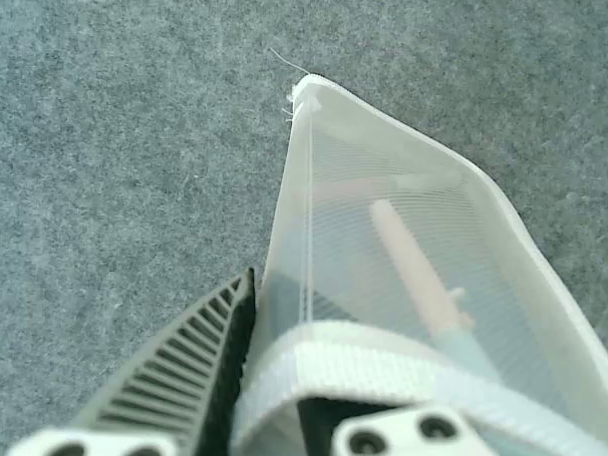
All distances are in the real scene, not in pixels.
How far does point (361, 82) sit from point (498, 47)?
87 millimetres

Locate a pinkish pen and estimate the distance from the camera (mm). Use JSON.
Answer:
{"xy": [412, 267], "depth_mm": 263}

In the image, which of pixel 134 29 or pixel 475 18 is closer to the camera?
pixel 134 29

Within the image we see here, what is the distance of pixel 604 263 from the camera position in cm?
28.8

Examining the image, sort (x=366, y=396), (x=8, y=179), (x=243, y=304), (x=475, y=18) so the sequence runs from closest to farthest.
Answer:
1. (x=366, y=396)
2. (x=243, y=304)
3. (x=8, y=179)
4. (x=475, y=18)

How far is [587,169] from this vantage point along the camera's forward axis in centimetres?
28.4

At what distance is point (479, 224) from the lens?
0.272 meters

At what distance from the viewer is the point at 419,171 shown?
26.4cm

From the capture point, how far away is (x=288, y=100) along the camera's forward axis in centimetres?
25.5

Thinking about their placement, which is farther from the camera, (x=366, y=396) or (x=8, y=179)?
(x=8, y=179)

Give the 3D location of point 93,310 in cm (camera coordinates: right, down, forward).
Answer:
(-11.2, 4.4, 24.3)

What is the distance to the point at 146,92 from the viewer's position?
244mm

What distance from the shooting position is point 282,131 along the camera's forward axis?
25.5cm

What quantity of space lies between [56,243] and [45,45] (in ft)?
0.335

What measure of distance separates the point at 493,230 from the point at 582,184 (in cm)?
6.7

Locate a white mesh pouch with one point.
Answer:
(407, 243)

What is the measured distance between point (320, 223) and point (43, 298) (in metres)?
0.152

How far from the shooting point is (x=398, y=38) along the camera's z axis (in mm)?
263

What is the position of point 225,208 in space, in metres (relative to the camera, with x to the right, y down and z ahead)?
(-0.044, -0.011, 0.251)
